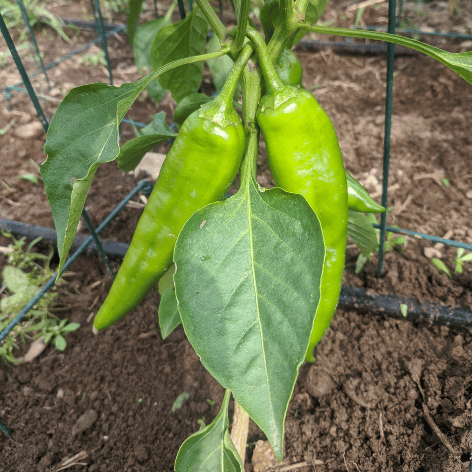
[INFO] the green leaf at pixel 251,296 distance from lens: 12 inches
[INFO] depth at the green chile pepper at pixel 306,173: 13 inches
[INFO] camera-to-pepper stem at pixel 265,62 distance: 13 inches
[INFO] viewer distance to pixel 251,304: 12 inches
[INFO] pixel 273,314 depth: 12 inches
